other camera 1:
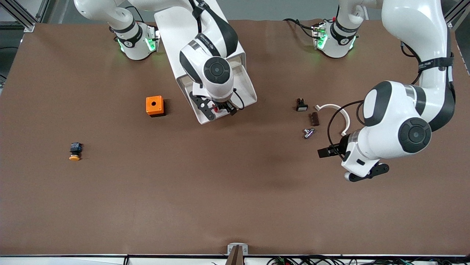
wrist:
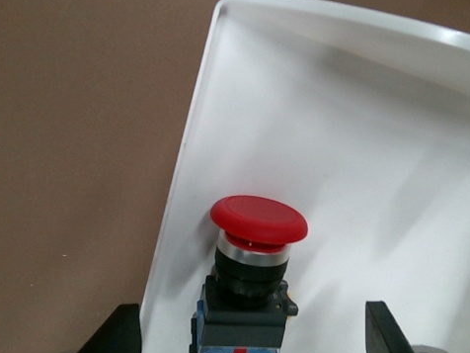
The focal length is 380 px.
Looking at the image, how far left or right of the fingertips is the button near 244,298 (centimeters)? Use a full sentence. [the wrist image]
The left-right offset of the button near 244,298 with respect to the end effector is 0.2cm to the left.
